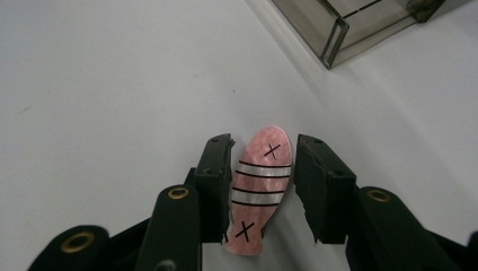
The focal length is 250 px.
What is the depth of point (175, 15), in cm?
14.7
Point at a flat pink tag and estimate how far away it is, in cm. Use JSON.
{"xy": [259, 189], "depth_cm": 9.3}
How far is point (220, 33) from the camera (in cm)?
14.1
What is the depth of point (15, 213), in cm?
10.8
